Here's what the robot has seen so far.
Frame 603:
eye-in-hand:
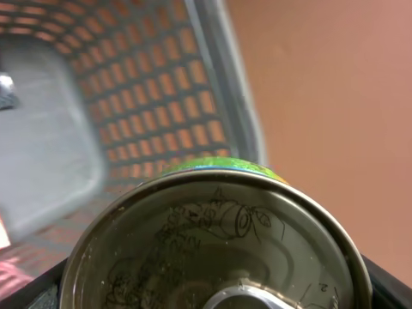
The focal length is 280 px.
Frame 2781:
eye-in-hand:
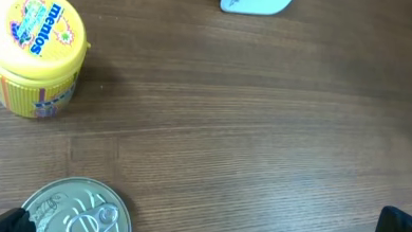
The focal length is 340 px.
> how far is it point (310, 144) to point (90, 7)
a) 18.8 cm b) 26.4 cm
b) 26.4 cm
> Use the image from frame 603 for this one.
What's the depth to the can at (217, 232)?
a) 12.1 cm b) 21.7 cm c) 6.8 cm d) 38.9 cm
c) 6.8 cm
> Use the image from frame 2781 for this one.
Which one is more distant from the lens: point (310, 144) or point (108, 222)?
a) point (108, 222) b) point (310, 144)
b) point (310, 144)
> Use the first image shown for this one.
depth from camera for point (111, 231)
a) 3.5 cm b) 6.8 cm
b) 6.8 cm
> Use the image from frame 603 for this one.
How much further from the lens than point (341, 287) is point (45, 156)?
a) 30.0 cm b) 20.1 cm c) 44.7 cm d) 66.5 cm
a) 30.0 cm
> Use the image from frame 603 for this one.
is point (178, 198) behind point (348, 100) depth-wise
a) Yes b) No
b) No
